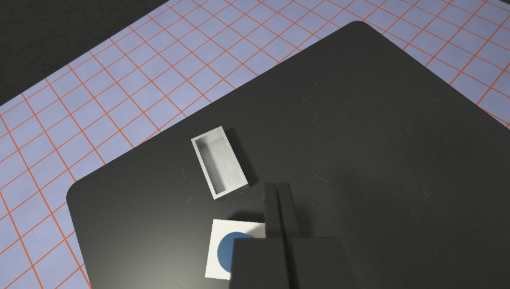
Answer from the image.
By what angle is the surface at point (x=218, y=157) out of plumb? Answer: 90 degrees
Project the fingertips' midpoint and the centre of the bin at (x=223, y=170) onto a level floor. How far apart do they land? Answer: 7.2 cm
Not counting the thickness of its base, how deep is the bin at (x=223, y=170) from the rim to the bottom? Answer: 1.6 cm
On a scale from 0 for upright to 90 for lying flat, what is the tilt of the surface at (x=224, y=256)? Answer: 90 degrees
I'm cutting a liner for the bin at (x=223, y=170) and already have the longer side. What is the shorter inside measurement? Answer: 2.8 cm
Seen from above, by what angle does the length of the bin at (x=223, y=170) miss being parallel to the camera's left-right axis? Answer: 65 degrees
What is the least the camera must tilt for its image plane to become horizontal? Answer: 24 degrees
